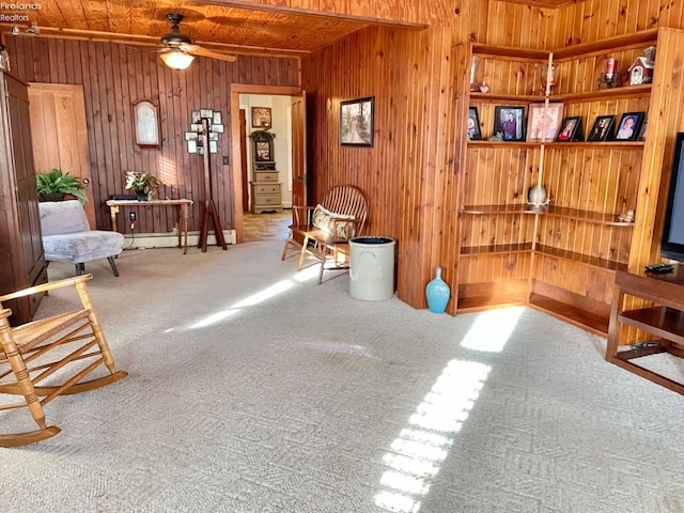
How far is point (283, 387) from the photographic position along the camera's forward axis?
291cm

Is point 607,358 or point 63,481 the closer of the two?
point 63,481

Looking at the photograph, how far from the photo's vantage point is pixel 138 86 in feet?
21.4

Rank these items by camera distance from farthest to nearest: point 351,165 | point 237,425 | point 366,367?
point 351,165 → point 366,367 → point 237,425

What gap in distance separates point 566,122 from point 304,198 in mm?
3543

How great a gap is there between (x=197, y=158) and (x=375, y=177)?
9.60 ft

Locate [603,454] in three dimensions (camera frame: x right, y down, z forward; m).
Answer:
(1.15, 0.87, 2.28)

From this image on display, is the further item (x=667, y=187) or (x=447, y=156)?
(x=447, y=156)

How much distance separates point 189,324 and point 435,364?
1.89 metres

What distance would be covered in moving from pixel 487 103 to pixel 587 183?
102 cm

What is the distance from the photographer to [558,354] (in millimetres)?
3410

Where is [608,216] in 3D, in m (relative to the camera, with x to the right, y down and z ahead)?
(1.96, -0.29, 3.80)

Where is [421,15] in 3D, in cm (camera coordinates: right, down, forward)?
(58, -177, 380)

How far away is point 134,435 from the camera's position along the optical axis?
2412 mm

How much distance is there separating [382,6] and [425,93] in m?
0.73

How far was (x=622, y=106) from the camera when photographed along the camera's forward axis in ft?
12.2

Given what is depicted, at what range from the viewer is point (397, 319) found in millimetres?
4078

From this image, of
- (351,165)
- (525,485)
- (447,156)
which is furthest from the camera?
(351,165)

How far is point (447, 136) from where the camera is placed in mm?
4047

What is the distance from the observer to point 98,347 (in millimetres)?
3324

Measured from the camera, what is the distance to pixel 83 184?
6.48m

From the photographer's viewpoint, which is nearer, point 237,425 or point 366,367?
point 237,425

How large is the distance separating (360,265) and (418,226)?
619mm
